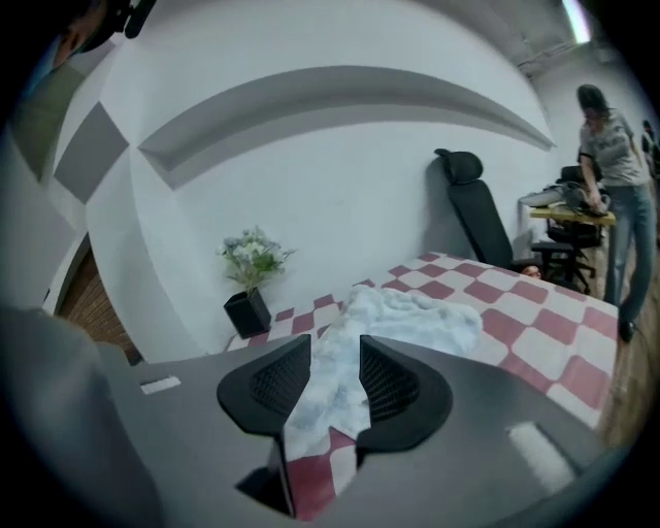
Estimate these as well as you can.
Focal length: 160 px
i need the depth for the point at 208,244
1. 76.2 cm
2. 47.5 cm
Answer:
2.
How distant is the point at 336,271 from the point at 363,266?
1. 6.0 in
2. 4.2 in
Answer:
2.
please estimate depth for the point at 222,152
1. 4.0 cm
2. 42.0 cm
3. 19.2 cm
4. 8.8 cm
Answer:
2.
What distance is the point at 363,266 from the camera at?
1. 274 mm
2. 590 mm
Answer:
2.
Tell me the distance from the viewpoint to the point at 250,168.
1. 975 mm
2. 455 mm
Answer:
2.
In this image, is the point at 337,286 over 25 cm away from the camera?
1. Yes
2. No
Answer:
1.
